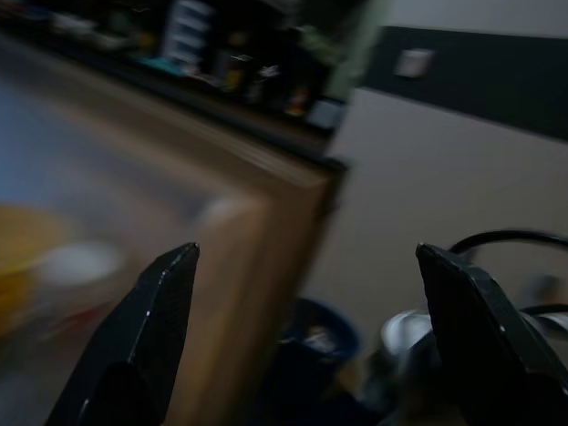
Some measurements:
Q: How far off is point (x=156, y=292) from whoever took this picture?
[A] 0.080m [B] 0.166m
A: A
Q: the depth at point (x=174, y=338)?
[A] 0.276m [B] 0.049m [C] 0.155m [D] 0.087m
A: D
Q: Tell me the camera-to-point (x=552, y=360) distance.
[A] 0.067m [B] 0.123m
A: A
